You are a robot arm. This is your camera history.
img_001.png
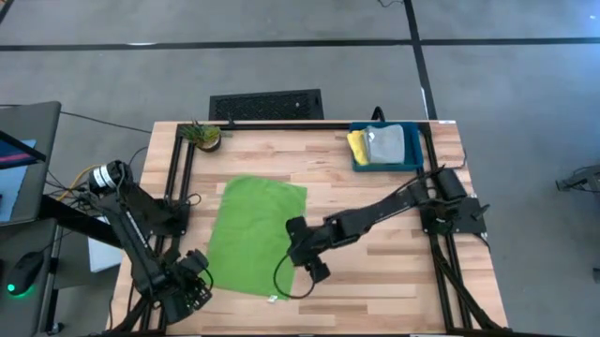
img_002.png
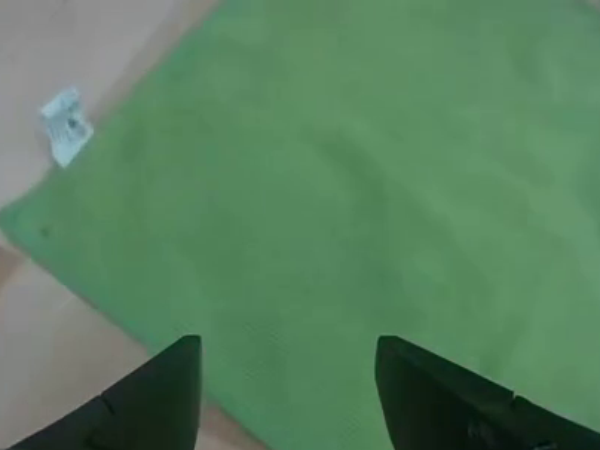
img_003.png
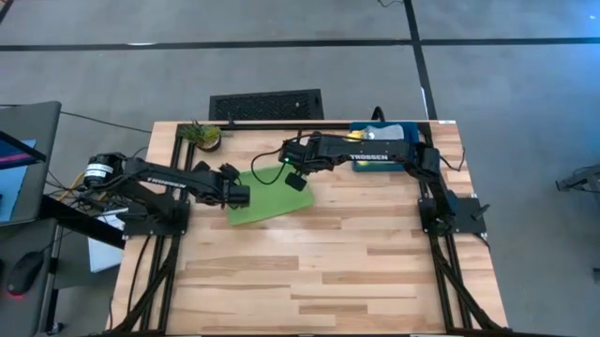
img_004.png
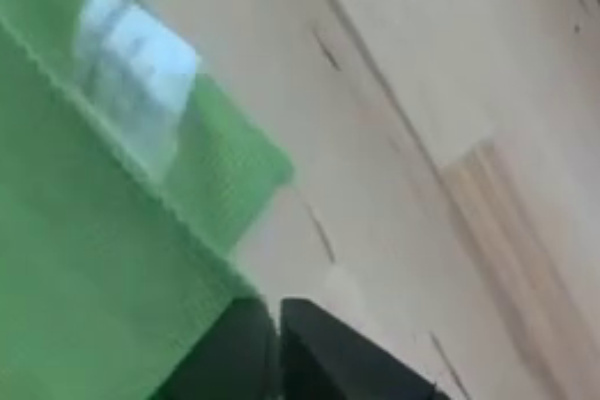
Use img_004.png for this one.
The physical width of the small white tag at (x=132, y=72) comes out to 0.04 m.
